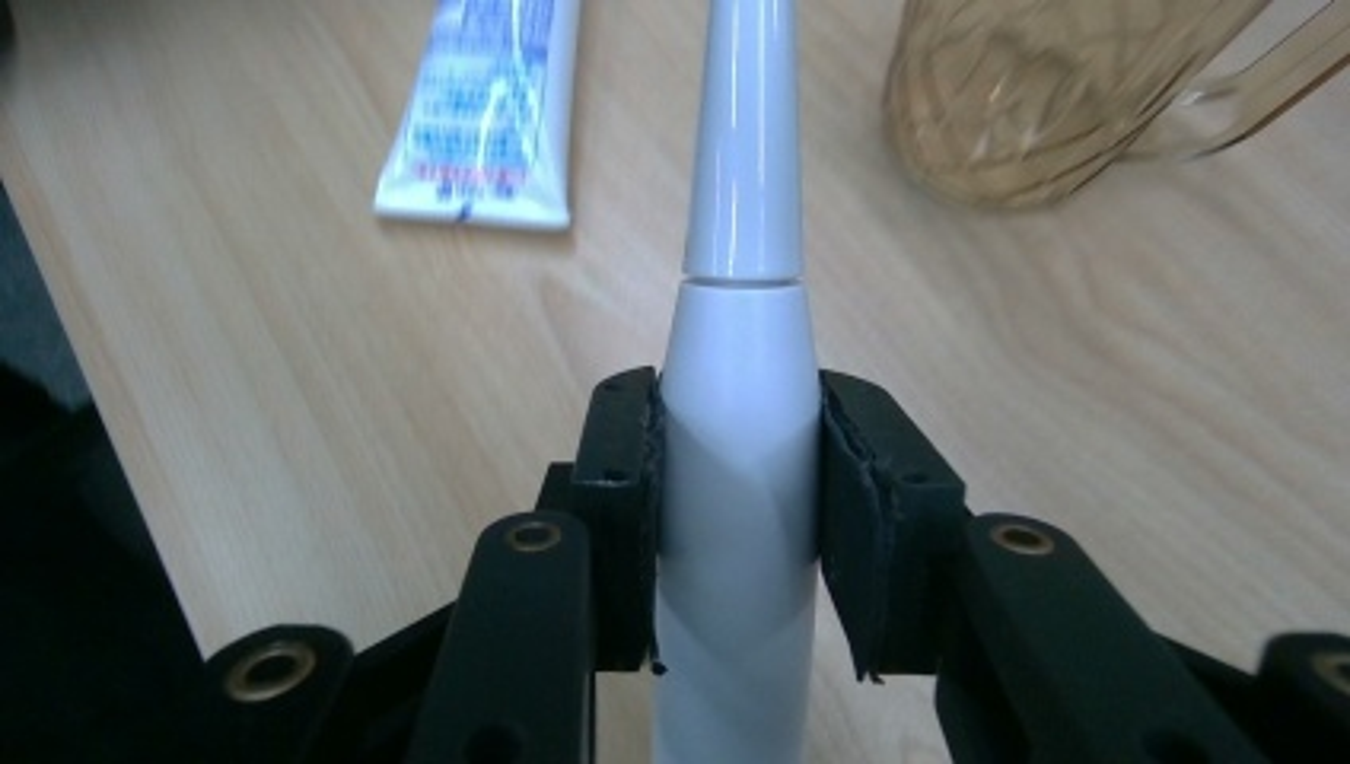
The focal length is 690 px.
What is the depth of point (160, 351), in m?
0.21
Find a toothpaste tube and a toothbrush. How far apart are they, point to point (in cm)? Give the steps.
Toothpaste tube: pixel (476, 167), depth ≈ 20.7 cm
Toothbrush: pixel (737, 374), depth ≈ 8.9 cm
Gap in the image plane ≈ 9.3 cm
Depth gap = 20.7 − 8.9 = 11.8 cm
Distance = √(gap in the image plane² + depth gap²) = √(9.3² + 11.8²) = 15.0 cm
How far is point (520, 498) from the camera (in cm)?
18.5
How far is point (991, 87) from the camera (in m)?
0.17
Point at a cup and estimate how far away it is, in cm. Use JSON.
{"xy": [1033, 84], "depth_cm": 16.2}
